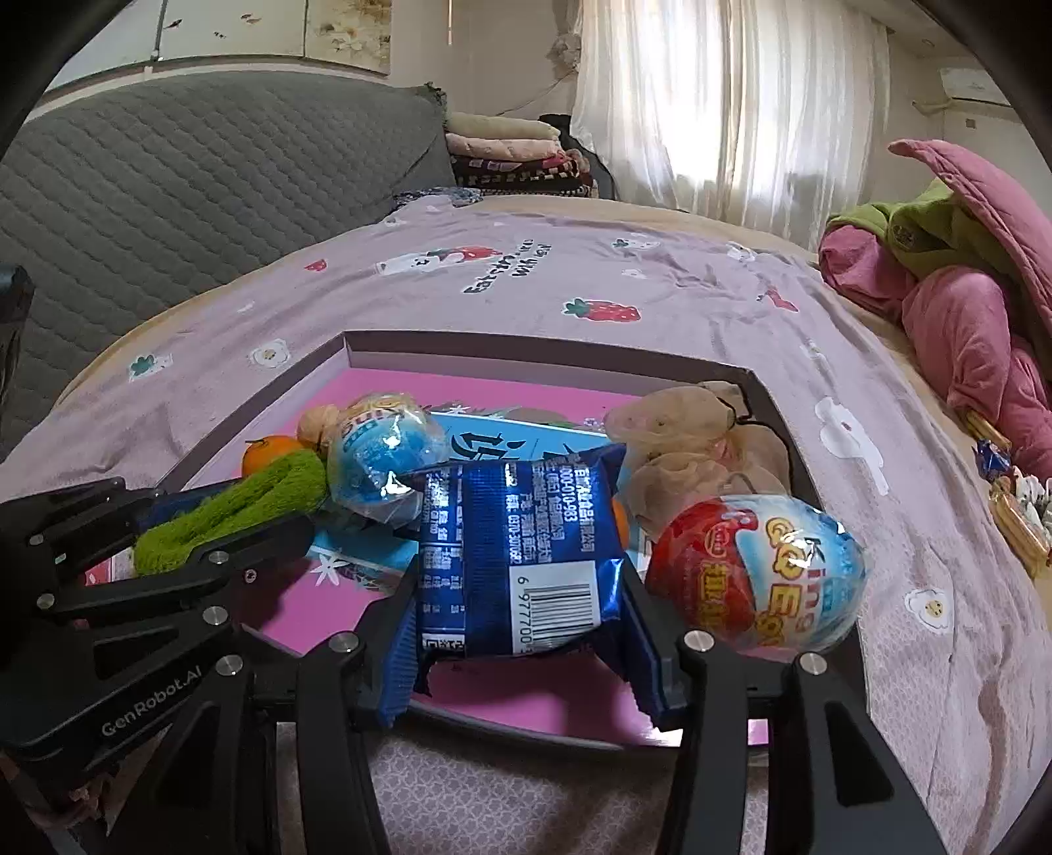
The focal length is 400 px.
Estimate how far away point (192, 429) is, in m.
0.230
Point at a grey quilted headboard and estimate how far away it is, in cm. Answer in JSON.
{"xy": [286, 164], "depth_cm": 66.5}
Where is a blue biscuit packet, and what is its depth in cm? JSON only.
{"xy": [520, 544], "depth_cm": 10.1}
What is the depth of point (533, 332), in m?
0.338
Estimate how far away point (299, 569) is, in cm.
14.7
